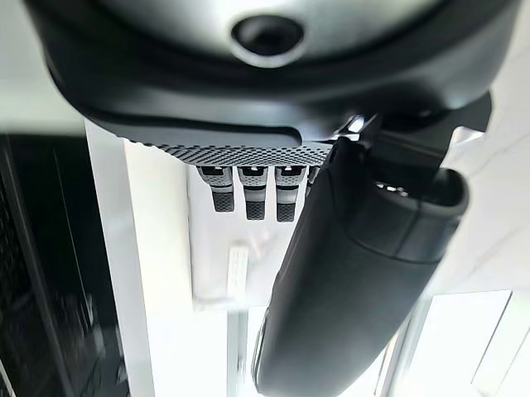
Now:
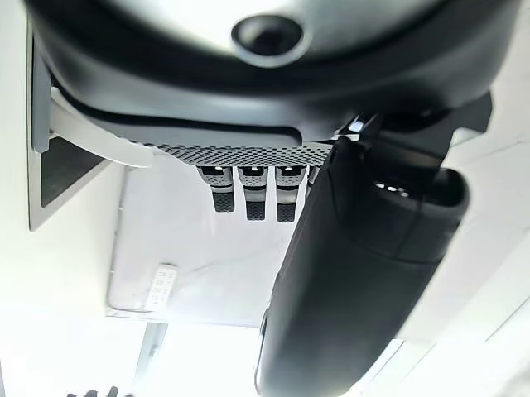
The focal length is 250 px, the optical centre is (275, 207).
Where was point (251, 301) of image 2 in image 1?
hidden
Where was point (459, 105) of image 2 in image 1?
on the gripper
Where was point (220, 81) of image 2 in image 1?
on the gripper
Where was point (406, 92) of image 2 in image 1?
on the gripper
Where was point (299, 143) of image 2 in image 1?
on the gripper
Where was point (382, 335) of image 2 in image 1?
on the gripper
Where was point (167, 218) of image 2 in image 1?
hidden
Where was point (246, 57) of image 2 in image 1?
moved
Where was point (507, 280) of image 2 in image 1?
out of view
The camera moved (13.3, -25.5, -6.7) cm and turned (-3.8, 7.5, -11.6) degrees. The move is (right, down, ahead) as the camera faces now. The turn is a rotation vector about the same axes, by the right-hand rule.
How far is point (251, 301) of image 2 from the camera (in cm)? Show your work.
Match in image 1: hidden, so can't triangulate
Depth by eye ≈ 87.6 cm
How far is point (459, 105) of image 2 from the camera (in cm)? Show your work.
Match in image 1: it moves with the camera, so can't triangulate
Depth by eye ≈ 5.4 cm
